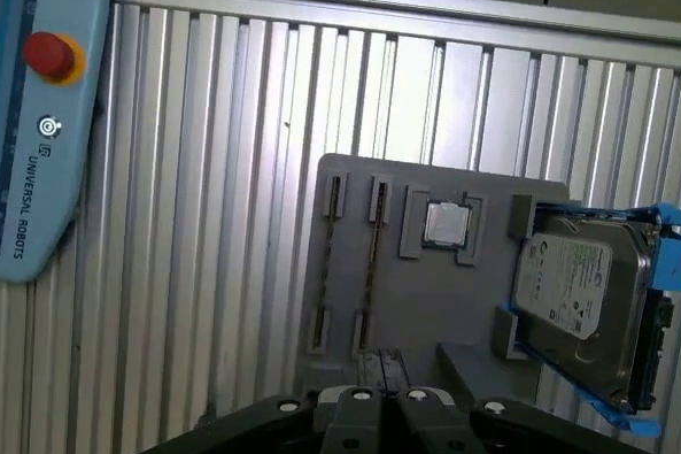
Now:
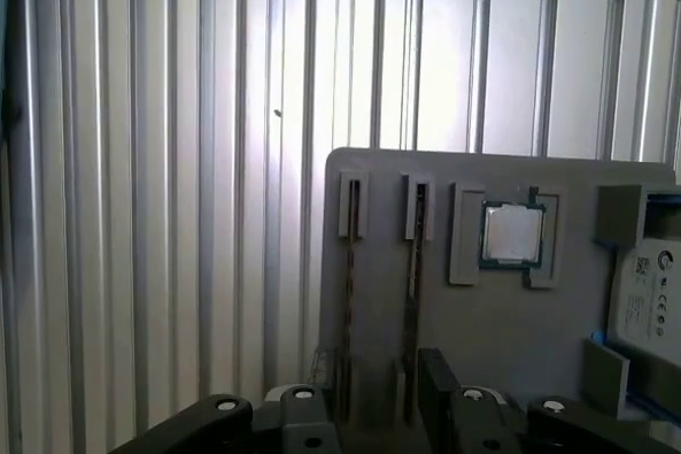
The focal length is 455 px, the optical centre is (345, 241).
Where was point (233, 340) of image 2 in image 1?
[241, 287]
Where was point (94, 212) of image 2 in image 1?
[148, 185]
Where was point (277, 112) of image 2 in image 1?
[286, 123]
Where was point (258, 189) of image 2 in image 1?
[268, 177]
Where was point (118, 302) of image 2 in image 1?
[160, 252]
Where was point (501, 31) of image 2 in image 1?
[451, 78]
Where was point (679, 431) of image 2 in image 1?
[563, 381]
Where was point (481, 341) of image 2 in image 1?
[421, 301]
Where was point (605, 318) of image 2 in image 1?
[512, 291]
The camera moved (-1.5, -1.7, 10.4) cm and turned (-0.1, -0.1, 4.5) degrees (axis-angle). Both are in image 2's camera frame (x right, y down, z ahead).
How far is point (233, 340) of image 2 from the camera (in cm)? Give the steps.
In image 1: (241, 287)
Lens distortion: small
With the camera's turn undone = (241, 287) rotated by (0.1, 0.1, -4.5) degrees = (246, 294)
Parallax in y = 294 - 340 = -46 px
Pixels from centre = 294 - 241 = 53 px
Depth = (focal length * move down - pixels from centre * move ahead) / parallax = (455 * (-1.7) - 53 * 10.4) / (-46) = (-773.5 - 551.2) / (-46) = -1324.7 / (-46) = 28.8 cm
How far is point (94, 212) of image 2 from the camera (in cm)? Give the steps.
In image 1: (148, 185)
Lens distortion: small
With the camera's turn undone = (148, 185) rotated by (0.1, 0.1, -4.5) degrees = (145, 200)
Parallax in x = 145 - 94 = 51 px
Pixels from centre = 145 - 345 = -200 px
Depth = (focal length * move right - pixels from centre * move ahead) / parallax = (455 * (-1.5) - (-200) * 10.4) / 51 = (-682.5 - (-2080)) / 51 = 1397.5 / 51 = 27.4 cm
